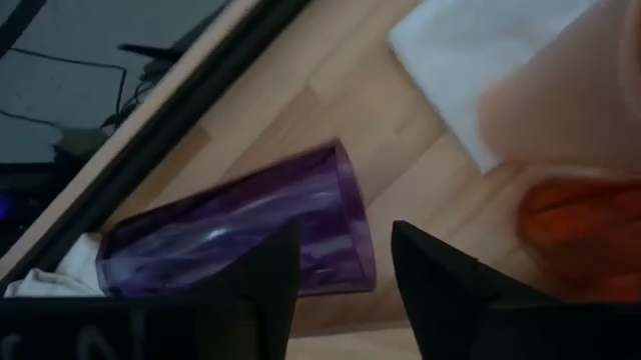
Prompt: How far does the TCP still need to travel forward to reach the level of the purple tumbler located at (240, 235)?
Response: Close to 2.2 inches.

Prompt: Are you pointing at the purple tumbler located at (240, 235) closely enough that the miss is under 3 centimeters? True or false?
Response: False.

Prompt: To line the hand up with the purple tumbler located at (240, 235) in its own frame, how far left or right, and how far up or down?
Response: Go 2.1 inches left and 1.2 inches down.

